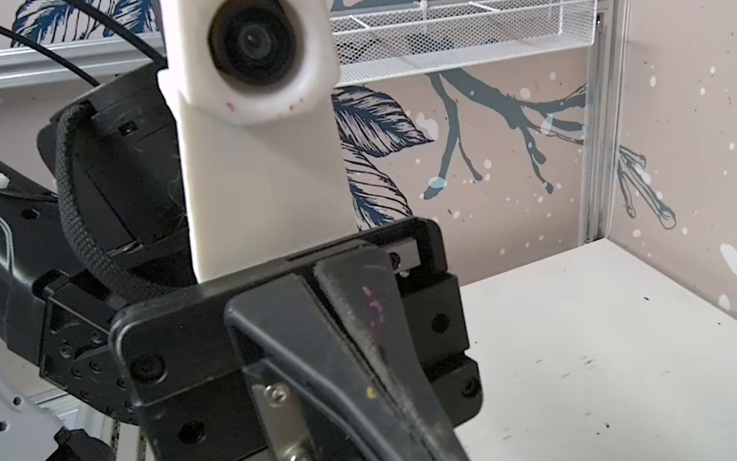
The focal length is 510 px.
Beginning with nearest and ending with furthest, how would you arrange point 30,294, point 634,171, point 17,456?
point 30,294 < point 17,456 < point 634,171

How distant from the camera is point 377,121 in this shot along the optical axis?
0.743 meters

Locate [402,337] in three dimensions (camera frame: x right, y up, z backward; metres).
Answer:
(0.009, -0.024, -0.121)

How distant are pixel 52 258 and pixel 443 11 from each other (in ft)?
1.768

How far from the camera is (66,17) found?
61.9cm

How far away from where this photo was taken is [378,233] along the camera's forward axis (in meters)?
0.175

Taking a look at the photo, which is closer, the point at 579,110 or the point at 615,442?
the point at 615,442

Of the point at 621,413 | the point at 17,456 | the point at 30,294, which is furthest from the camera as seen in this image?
the point at 621,413

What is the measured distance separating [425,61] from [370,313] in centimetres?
57.9

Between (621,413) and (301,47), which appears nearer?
(301,47)

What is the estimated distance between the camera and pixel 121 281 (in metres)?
0.224

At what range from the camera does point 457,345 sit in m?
0.180

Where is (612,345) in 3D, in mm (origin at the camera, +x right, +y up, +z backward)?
(312, -137, -603)

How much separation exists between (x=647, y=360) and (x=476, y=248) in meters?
0.344

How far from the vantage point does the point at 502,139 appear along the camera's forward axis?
0.801 meters

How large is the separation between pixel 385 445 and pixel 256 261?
80 mm

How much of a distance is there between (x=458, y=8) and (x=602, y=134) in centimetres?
32.3

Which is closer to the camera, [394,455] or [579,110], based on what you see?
[394,455]

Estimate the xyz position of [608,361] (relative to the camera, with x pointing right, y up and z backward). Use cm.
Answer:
(29.7, -15.0, -58.3)

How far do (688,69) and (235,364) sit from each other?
73.3cm

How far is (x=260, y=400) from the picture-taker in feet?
0.464

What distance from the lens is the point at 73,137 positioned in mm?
212

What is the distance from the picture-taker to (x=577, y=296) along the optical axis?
71.1cm
